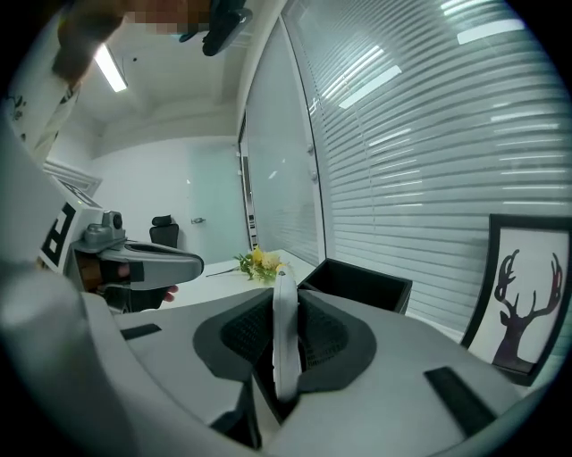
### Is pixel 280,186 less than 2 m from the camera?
Yep

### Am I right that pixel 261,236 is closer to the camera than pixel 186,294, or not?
Nope

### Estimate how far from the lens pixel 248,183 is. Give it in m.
Approx. 2.24 m

